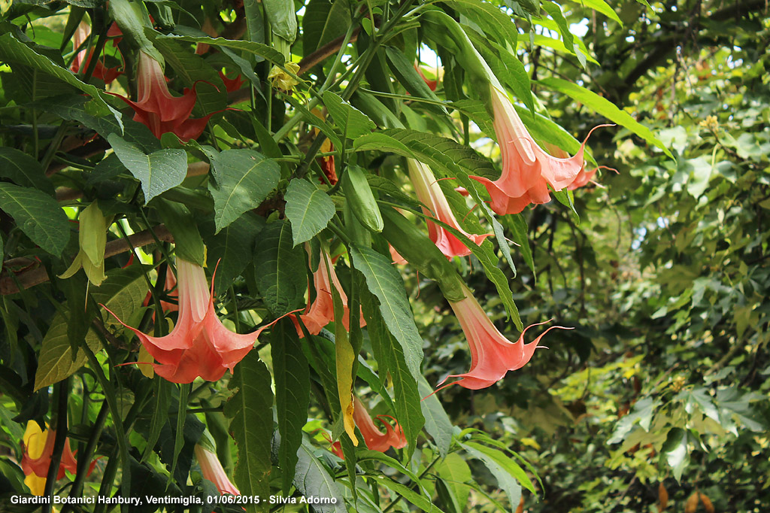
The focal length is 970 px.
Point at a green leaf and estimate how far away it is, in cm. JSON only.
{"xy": [289, 396], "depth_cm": 116.6}
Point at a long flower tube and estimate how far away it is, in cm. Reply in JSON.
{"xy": [196, 333], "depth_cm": 99.1}
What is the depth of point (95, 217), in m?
1.067
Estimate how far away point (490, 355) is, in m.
1.141
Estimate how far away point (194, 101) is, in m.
1.137
